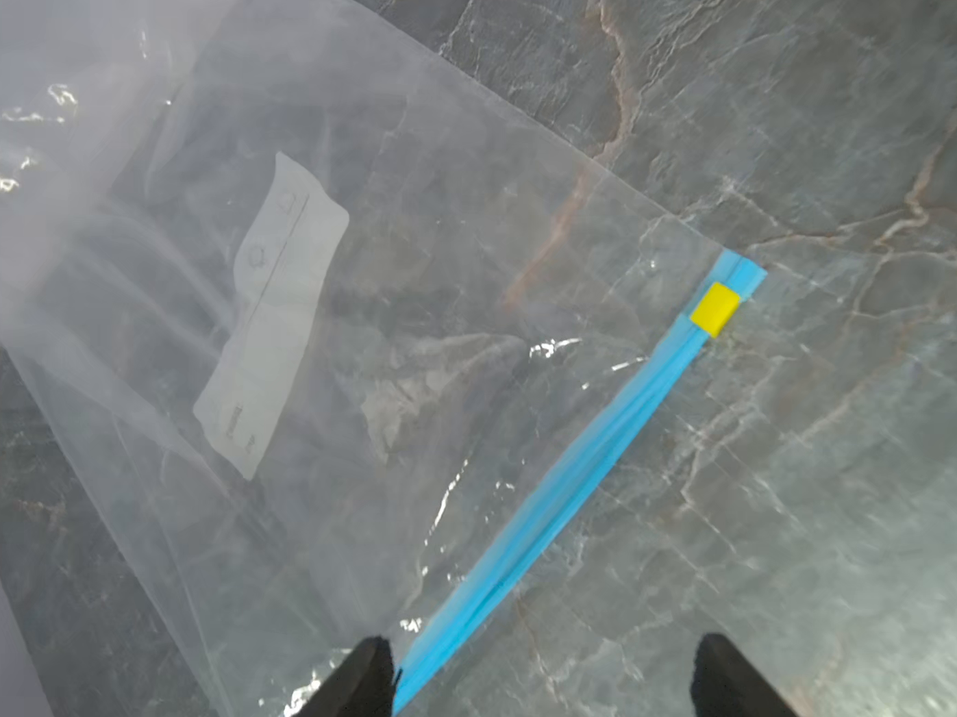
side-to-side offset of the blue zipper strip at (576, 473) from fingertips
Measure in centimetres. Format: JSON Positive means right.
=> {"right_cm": 1.5}
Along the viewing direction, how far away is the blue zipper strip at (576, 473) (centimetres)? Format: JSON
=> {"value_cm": 16.9}
